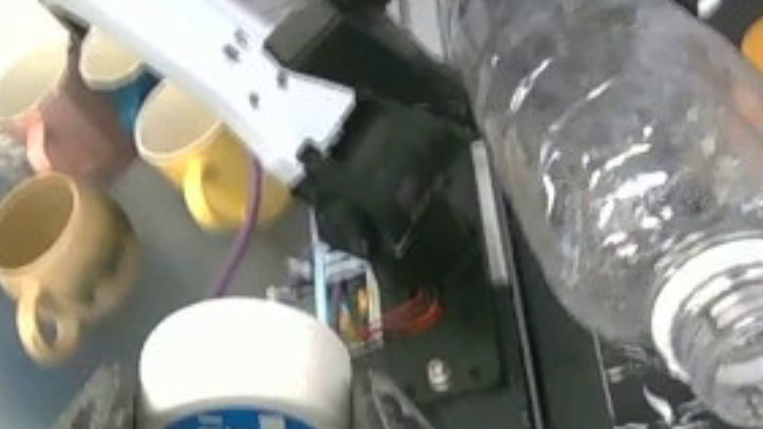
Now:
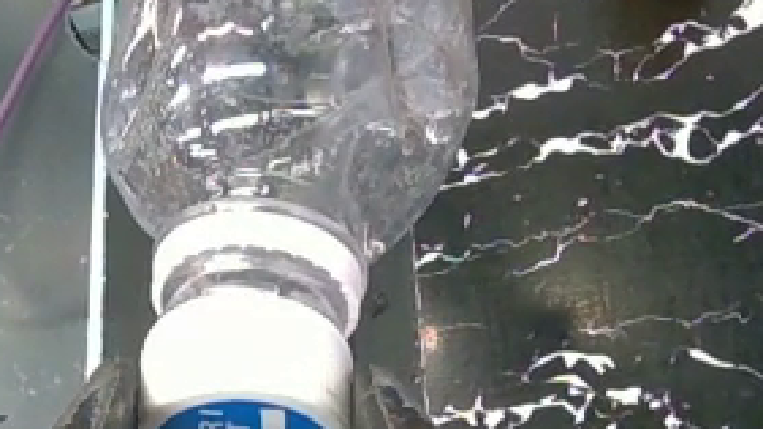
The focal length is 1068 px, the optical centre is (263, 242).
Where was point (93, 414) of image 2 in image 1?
on the gripper
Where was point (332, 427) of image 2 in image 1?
moved
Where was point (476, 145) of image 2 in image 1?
[679, 398]
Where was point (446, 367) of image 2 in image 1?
out of view
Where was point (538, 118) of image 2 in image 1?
hidden
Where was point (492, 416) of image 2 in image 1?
out of view
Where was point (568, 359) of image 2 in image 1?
out of view
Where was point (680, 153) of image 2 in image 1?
out of view
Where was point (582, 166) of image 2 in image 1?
out of view
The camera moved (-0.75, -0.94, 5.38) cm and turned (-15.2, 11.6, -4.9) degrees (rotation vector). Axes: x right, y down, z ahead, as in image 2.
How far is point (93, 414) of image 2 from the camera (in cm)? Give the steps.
Same point in image 1: it moves with the camera, so can't triangulate
Depth by eye ≈ 11.8 cm
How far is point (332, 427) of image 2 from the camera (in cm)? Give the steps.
Same point in image 1: it moved, so can't triangulate
Depth by eye ≈ 13.4 cm
